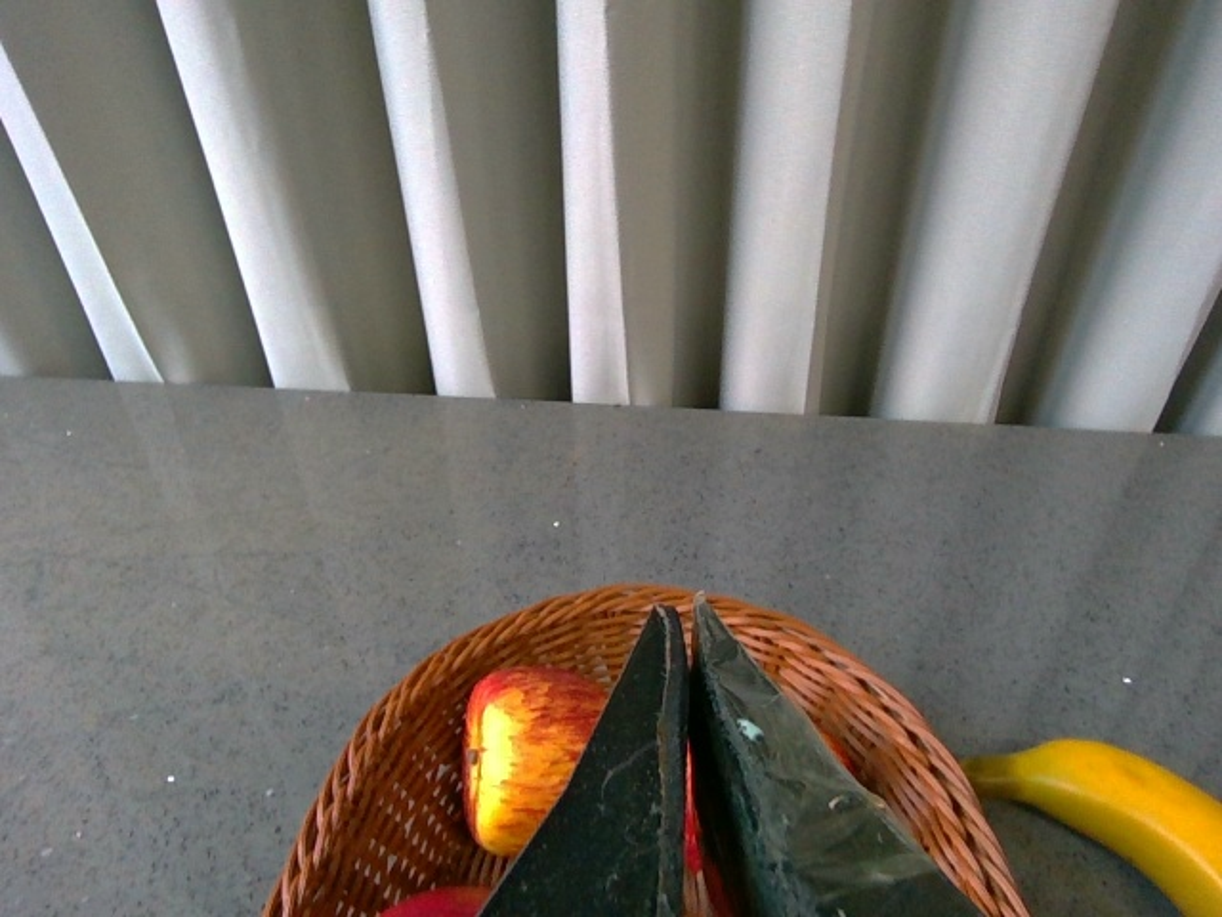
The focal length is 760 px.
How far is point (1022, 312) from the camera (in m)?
0.574
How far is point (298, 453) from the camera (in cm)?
59.4
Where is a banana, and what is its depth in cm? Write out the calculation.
Pixel: (1096, 788)
Edges: (1092, 838), (1139, 757)
Size in pixels = sqrt((1139 - 1092)^2 + (838 - 757)^2) = 94 px
Physical size ≈ 3.9 cm
Depth = focal length * physical size / size in pixels = 760 * 3.9 / 94 = 31.5 cm
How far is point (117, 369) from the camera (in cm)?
69.8
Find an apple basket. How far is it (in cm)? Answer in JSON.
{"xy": [384, 835], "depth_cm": 28.0}
